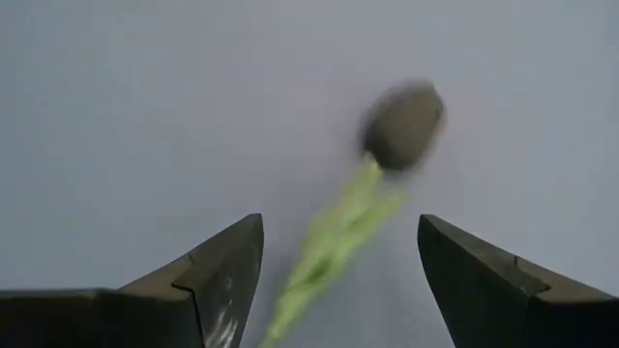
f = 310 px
Prompt: Do you know how wide the bud is in cm?
Response: About 4.7 centimeters

Prompt: How far is the stem at pixel x=324, y=260 from the bud at pixel x=403, y=124 in cm?
Response: About 8.2 centimeters

Prompt: Give me the range from the camera to the bud. Report lengths in cm.
Response: About 16.3 centimeters

Prompt: If I'm looking through this camera, how far away is the stem in cm?
Response: About 15.8 centimeters

